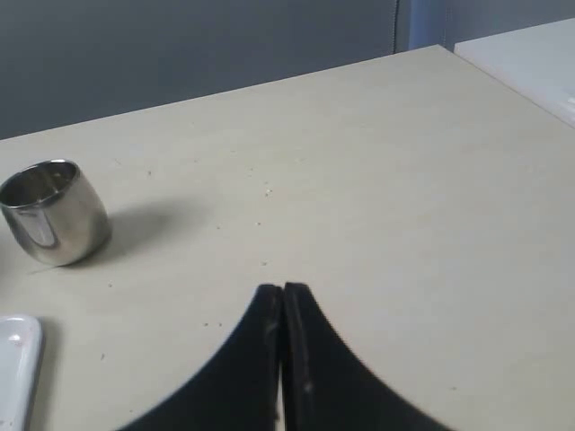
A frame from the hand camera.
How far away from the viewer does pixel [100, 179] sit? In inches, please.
Its depth is about 19.7in.
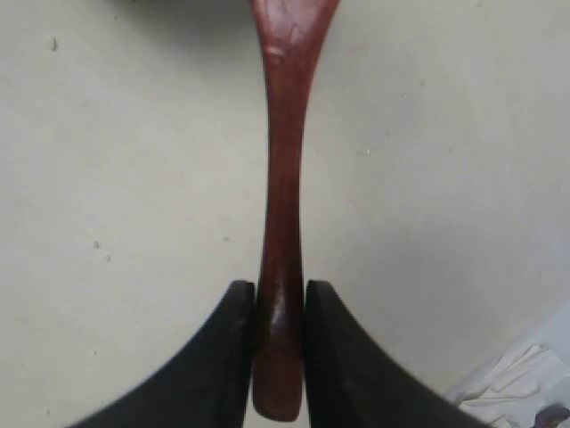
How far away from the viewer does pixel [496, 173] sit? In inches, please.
Its depth is about 12.1in.
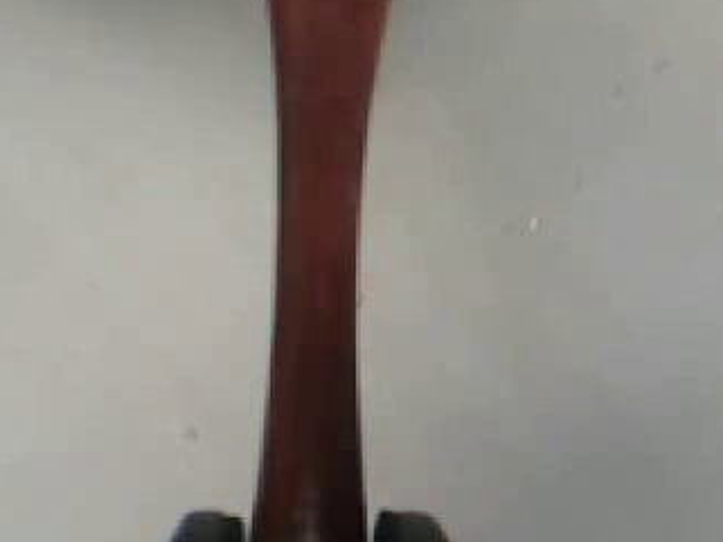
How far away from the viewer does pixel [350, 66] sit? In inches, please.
Its depth is about 3.9in.
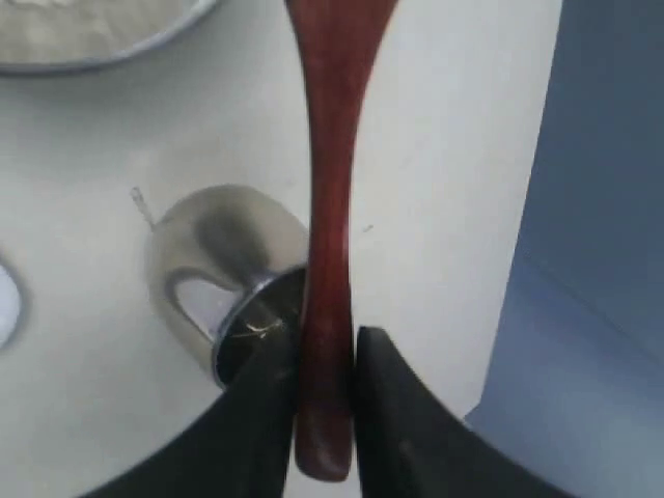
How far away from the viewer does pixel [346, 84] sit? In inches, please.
Its depth is about 3.9in.
